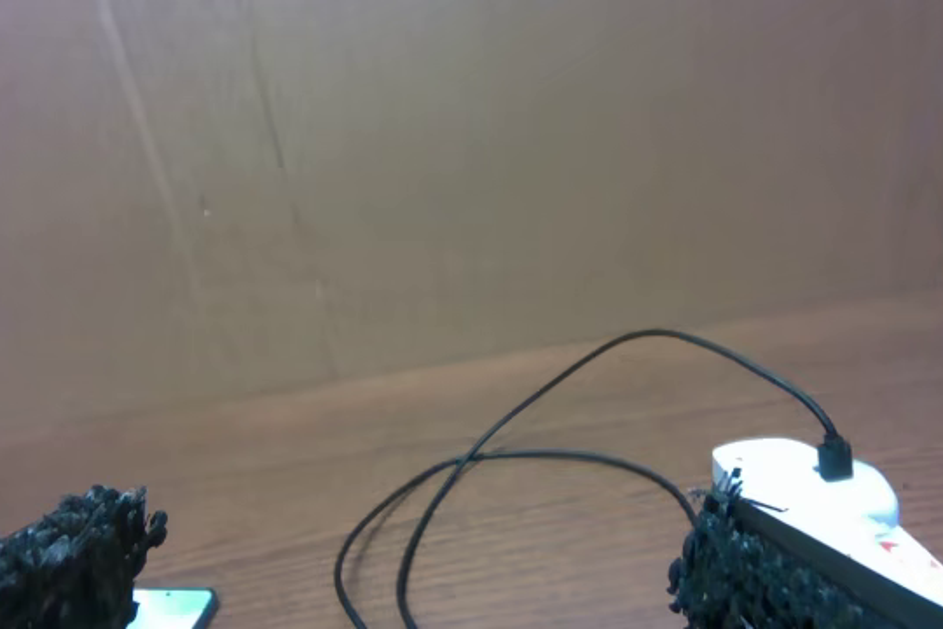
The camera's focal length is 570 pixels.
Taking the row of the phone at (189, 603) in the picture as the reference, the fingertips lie above it.
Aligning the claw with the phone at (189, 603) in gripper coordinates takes 156 millimetres to the left and 260 millimetres down.
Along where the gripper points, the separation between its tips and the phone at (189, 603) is 187 millimetres.
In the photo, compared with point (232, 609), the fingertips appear higher.
